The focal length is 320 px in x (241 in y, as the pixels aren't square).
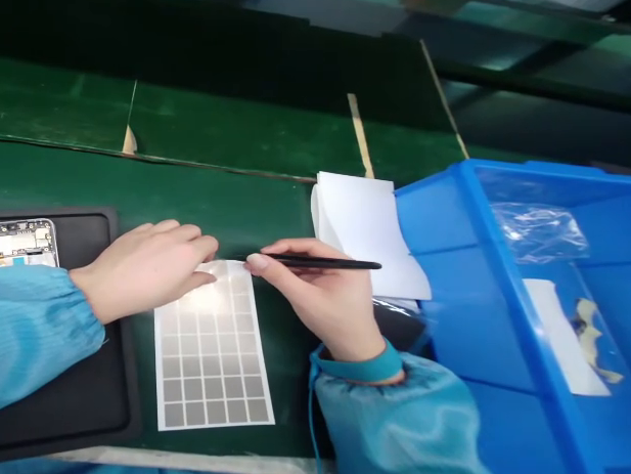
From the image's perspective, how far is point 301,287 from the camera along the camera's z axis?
0.30 metres

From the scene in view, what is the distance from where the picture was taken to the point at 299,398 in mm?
341

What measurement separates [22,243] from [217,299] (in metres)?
0.20

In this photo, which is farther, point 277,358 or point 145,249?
point 277,358

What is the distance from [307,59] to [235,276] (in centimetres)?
43.1

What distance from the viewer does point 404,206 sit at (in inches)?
18.46

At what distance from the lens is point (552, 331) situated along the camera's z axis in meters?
0.52

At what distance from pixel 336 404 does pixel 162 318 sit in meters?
0.16

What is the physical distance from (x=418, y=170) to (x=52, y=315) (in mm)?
474

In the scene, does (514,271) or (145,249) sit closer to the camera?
(145,249)

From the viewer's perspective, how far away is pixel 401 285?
1.460 feet

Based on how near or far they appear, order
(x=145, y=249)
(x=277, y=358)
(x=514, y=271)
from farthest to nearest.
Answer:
(x=514, y=271) > (x=277, y=358) > (x=145, y=249)

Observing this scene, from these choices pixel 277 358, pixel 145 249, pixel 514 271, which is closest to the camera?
pixel 145 249

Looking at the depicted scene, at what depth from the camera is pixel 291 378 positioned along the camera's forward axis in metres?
0.34

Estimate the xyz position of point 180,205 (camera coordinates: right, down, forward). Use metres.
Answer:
(-0.130, -0.042, 0.333)

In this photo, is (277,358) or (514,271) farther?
(514,271)

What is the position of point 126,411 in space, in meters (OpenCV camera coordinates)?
(-0.134, 0.183, 0.234)

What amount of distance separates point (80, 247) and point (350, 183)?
32.2 cm

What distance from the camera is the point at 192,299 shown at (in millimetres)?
309

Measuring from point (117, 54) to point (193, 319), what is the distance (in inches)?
17.14

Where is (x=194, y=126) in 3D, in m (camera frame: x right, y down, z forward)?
(-0.125, -0.171, 0.362)

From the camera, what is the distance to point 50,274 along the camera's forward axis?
0.590 ft

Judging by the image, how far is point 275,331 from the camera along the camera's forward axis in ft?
1.13
